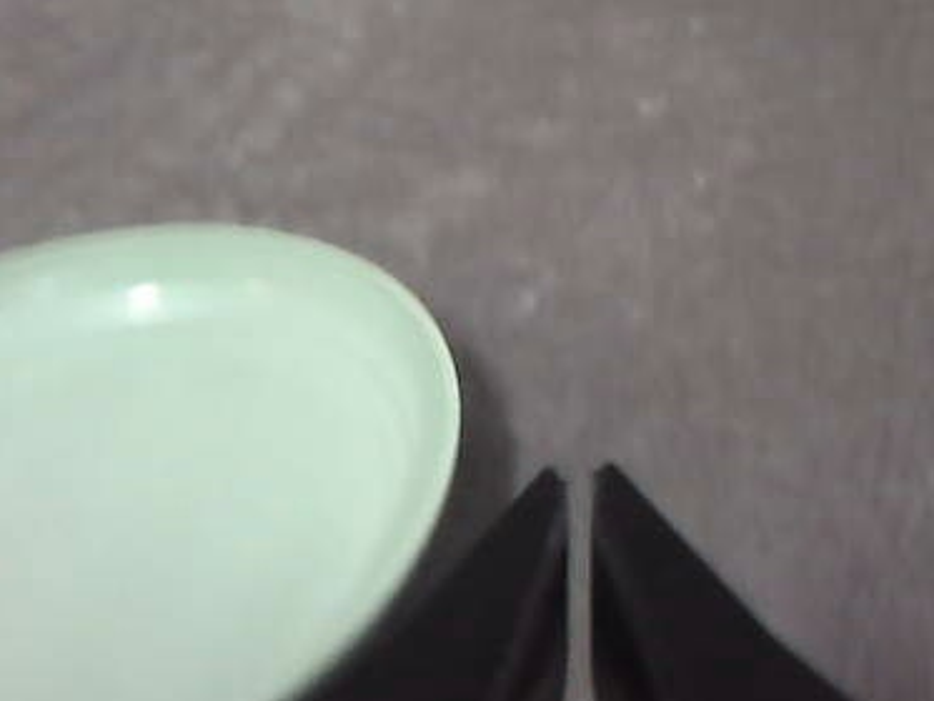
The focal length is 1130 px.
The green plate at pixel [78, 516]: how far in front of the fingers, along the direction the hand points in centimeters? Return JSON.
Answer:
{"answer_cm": 14.3}
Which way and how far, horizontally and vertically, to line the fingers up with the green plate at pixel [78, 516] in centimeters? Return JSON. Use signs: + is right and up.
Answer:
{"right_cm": -12.9, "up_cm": -10.2}
